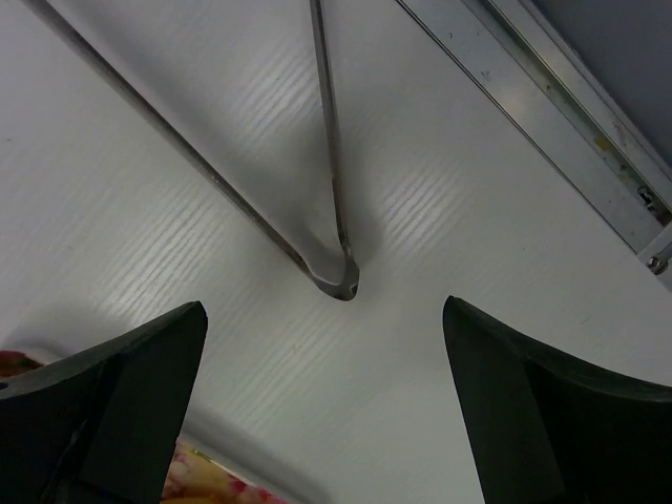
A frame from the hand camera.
Is distance camera to the spot at column 497, row 313 smaller than 0.39 m? Answer yes or no. Answer: yes
Is distance camera to the spot at column 324, row 50 smaller than 0.29 m? Answer yes or no. Answer: yes
Is distance camera to the spot at column 100, row 99 smaller than 0.1 m? Answer yes or no. Answer: no
Is distance camera to the spot at column 425, row 305 smaller than 0.34 m? Answer yes or no. Answer: yes
Is distance camera to the spot at column 192, row 127 smaller than 0.46 m? Answer yes or no. Answer: yes
